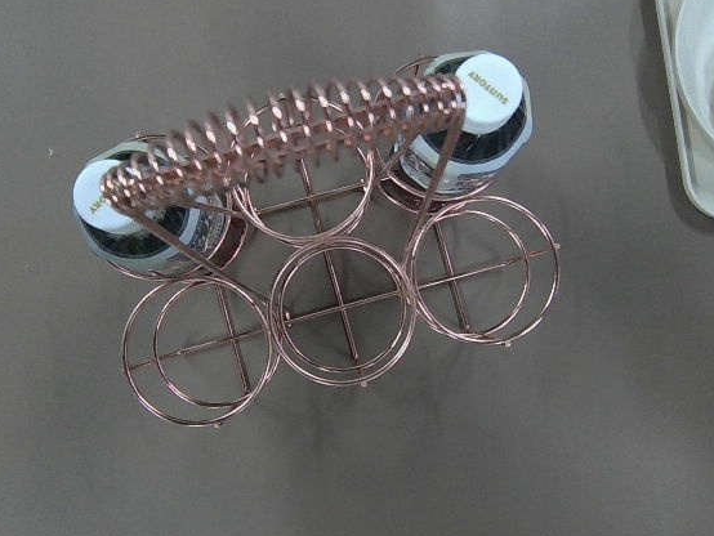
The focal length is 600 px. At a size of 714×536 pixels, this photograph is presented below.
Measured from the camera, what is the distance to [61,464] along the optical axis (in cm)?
44.2

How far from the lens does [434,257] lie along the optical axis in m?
0.460

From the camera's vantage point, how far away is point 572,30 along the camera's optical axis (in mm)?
473

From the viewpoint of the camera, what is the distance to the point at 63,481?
442 mm

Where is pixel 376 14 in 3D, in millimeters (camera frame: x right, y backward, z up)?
(15, -469, 197)

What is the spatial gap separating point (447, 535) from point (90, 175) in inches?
14.17

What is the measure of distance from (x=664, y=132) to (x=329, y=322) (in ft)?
0.979

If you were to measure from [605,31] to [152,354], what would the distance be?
43.0cm

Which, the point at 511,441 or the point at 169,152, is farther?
the point at 511,441

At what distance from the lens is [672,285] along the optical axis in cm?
46.3

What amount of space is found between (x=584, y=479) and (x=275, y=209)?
12.24 inches

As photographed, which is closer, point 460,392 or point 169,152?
point 169,152

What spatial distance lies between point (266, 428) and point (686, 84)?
40.8cm

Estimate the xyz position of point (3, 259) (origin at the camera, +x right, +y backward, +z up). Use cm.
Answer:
(-26.9, -45.0, 0.6)

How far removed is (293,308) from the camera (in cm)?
45.5

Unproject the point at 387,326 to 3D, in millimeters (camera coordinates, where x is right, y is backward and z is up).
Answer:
(23, -457, -45)

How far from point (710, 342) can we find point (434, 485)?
237 mm

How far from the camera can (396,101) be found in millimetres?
141

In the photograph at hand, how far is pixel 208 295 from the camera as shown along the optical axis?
1.489 feet

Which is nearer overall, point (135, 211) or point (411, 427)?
point (135, 211)

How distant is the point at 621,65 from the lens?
1.550ft
